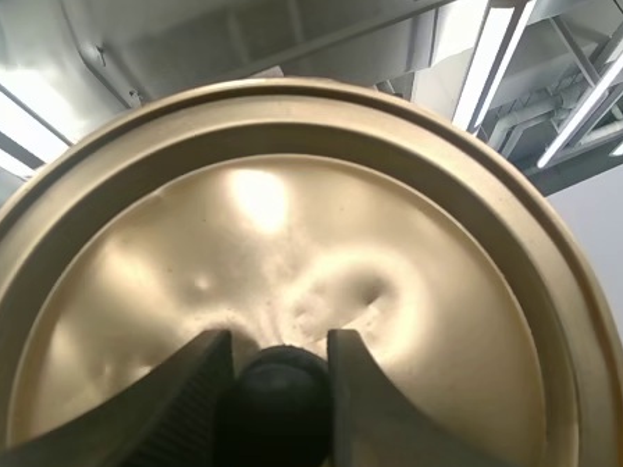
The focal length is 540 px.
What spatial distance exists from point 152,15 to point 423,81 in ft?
3.999

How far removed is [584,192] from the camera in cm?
36.7

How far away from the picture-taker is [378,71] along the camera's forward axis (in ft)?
6.159

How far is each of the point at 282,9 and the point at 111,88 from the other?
0.584 m

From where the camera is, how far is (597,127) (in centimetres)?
296.9

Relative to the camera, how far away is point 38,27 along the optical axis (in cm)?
156.6

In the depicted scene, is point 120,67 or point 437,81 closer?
point 120,67

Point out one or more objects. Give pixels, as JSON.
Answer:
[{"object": "gold lid", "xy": [301, 220]}]

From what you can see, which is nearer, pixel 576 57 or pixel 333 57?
pixel 333 57

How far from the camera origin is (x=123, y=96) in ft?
5.630

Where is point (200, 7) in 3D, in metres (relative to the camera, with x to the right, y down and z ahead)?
(-0.306, -0.627, 1.493)

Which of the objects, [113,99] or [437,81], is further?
[437,81]

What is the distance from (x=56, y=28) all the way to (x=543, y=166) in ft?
8.844

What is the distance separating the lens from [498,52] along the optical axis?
167.1 cm

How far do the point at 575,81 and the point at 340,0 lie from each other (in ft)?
5.118

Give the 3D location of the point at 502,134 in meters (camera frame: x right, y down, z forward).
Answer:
(1.033, -0.537, 2.858)

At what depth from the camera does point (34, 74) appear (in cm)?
159.5

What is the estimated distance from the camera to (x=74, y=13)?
1475mm
